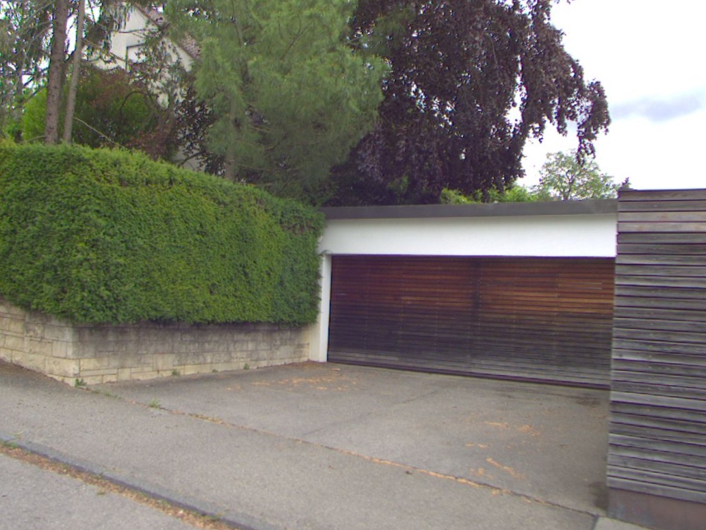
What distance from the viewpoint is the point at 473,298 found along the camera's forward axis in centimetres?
1134

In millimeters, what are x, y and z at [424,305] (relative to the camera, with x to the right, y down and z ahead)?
(1221, 679, 11782)

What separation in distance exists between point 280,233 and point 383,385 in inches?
107

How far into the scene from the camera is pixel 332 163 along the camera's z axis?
39.1 feet

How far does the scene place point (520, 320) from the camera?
11.0m

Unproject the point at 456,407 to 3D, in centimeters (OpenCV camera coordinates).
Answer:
(127, 170, 840)

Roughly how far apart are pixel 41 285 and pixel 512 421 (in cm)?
550

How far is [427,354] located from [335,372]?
1.71m

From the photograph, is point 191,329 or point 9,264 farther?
point 191,329

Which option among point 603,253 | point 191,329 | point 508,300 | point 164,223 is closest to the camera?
point 164,223

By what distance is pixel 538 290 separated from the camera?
35.7 feet

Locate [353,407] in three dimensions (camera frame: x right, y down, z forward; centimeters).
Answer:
(-1, 161, 791)

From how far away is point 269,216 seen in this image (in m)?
10.1

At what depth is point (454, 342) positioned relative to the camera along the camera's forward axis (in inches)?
449

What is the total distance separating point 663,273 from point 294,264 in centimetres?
682

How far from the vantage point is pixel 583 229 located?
10.4 meters

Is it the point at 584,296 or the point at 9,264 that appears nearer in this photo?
the point at 9,264

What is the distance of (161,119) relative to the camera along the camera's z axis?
15278 millimetres

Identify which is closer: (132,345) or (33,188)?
(33,188)

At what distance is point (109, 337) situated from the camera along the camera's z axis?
7.85 metres

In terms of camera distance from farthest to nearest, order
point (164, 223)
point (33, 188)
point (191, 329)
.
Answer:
point (191, 329) → point (164, 223) → point (33, 188)

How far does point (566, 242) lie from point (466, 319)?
79.8 inches

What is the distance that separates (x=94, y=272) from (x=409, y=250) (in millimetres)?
5875
